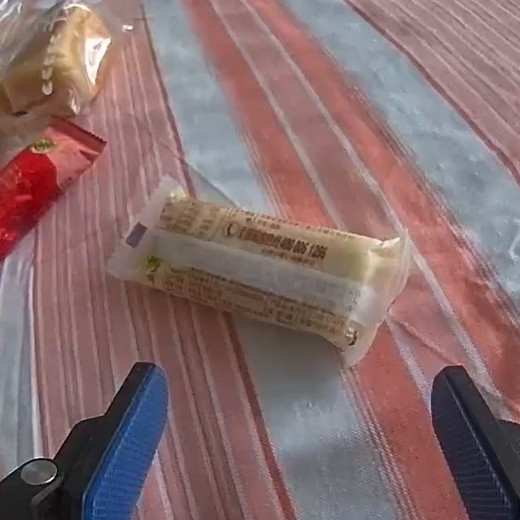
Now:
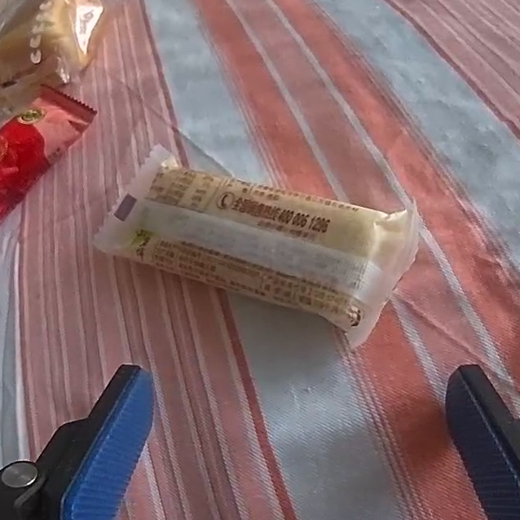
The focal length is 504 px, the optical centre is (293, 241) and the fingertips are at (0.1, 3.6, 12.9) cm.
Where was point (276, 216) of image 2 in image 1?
[278, 244]
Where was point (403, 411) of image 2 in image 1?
[398, 424]
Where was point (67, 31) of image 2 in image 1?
[77, 63]
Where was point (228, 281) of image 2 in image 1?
[234, 305]
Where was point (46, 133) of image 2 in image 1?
[59, 162]
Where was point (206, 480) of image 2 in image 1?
[214, 489]
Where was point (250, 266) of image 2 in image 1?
[254, 291]
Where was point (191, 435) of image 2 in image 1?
[200, 448]
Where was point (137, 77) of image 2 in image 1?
[145, 109]
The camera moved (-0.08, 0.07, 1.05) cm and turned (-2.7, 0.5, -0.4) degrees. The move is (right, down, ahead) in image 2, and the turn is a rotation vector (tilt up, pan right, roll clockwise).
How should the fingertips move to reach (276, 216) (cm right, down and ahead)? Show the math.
Same point in image 1: (278, 244)
Lens distortion: small
With the camera's turn undone = (278, 244) rotated by (2.7, -0.5, 0.4) degrees = (274, 220)
Disparity in y = 220 − 216 = 4 px, too small to triangulate
Depth by eye ≈ 14.1 cm
Right of the camera = (x − centre x) × depth ÷ focal length = (276 − 293) × 14.1 ÷ 504 = -0.5 cm
Down from the camera = (y − centre y) × depth ÷ focal length = (216 − 241) × 14.1 ÷ 504 = -0.7 cm
Offset = (right, down, depth) − fingertips = (-0.5, -0.7, 14.1) − (0.1, 3.6, 12.9) = (-0.6, -4.3, 1.2) cm
Is that point where the fingertips would close? no
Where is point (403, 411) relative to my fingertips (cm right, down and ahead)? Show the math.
Same point in image 1: (398, 424)
Lens distortion: too large to triangulate
Depth by eye ≈ 11.9 cm
Right of the camera ≈ 2.8 cm
Down from the camera ≈ 4.2 cm
Offset = (right, down, depth) − fingertips = (2.8, 4.2, 11.9) − (0.1, 3.6, 12.9) = (2.7, 0.6, -1.0) cm
Is that point where the fingertips would close? maybe
